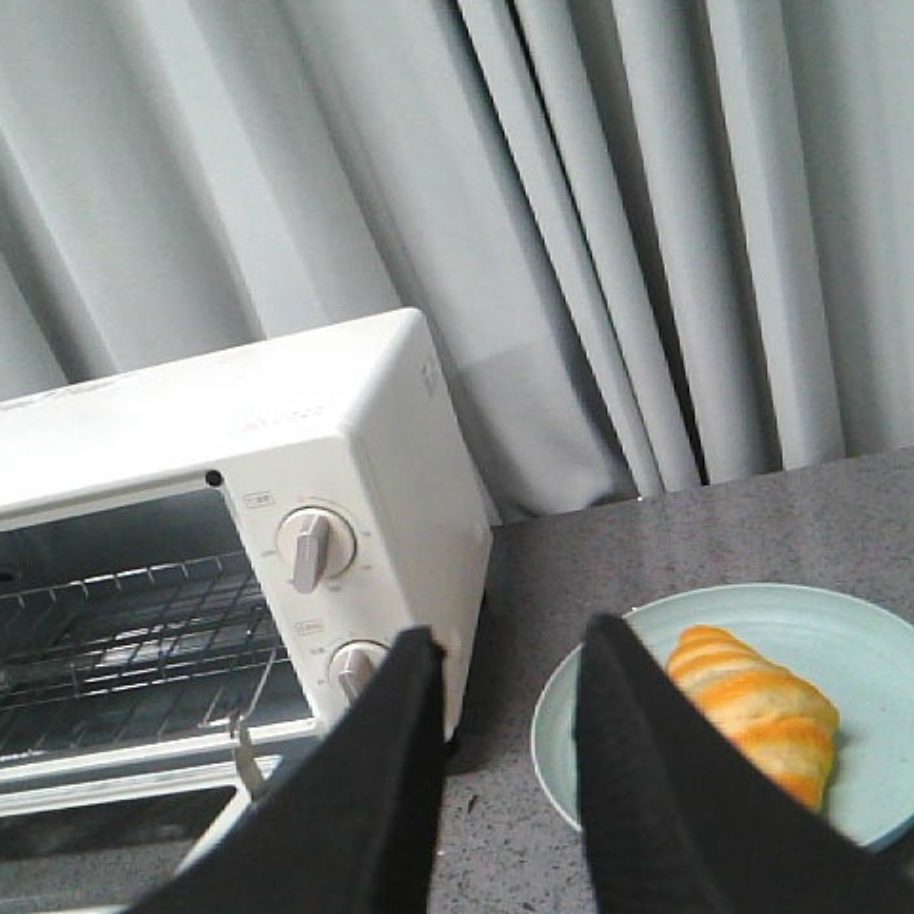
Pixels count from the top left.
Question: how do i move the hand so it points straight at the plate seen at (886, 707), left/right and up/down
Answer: 7.2 inches right and 8.3 inches down

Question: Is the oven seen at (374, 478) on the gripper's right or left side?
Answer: Left

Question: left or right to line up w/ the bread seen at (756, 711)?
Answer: Right

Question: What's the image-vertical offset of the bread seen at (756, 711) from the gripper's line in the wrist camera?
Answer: 7.4 inches down

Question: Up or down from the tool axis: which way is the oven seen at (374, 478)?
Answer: Down

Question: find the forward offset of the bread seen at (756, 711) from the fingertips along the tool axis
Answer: 9.6 inches

